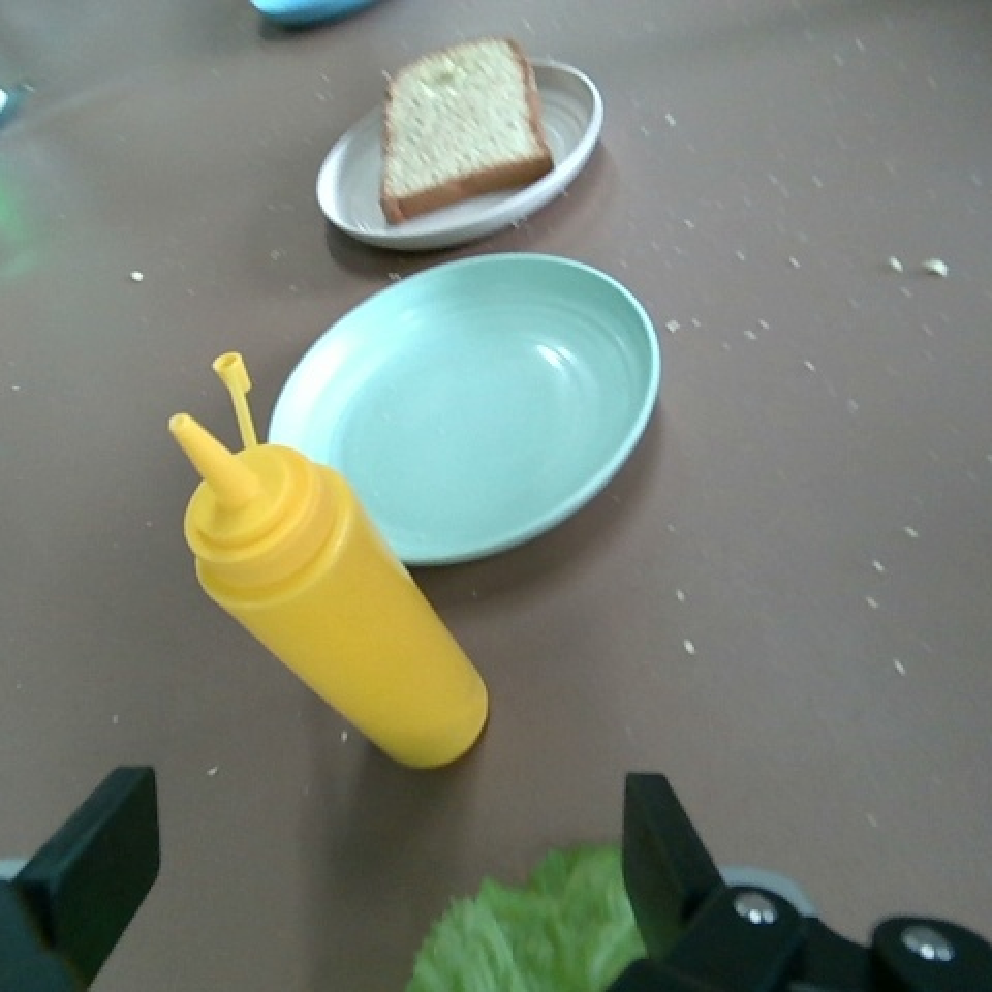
1. If the green lettuce leaf were shoved straight away from the yellow squeeze bottle at (296, 563), which way would it slide in the camera's view, left or right?
[A] left [B] right
B
2. Which is horizontally closer to the image's left edge, the green lettuce leaf or the yellow squeeze bottle at (296, 563)?
[A] the yellow squeeze bottle [B] the green lettuce leaf
A
3. Scrolling through this picture from its upper end, which of the yellow squeeze bottle at (296, 563) or the green lettuce leaf do you come across first?
[A] the green lettuce leaf [B] the yellow squeeze bottle
B
